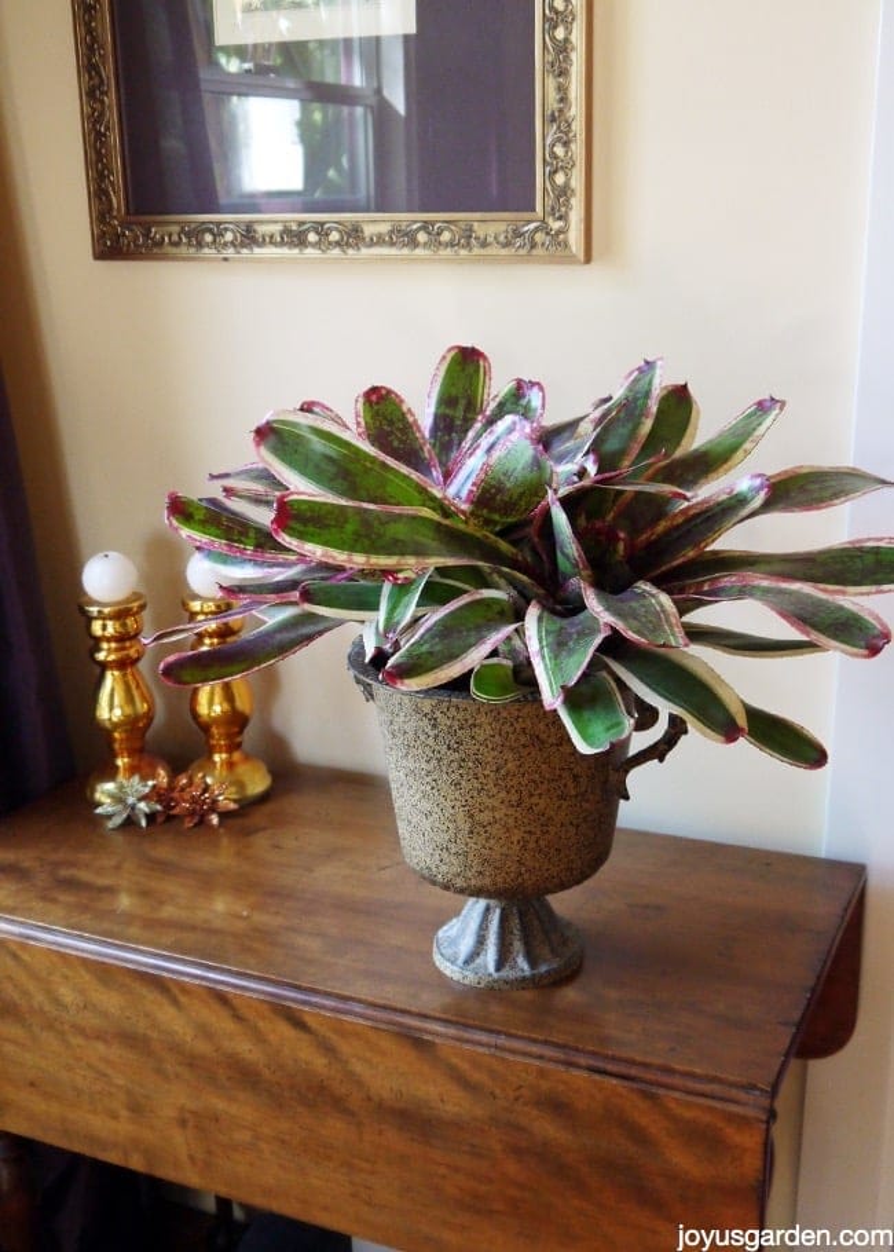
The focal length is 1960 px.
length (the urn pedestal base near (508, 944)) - 0.11 meters
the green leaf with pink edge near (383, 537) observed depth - 1.29 meters
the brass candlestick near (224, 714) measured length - 0.19 meters
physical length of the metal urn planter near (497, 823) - 0.28 meters
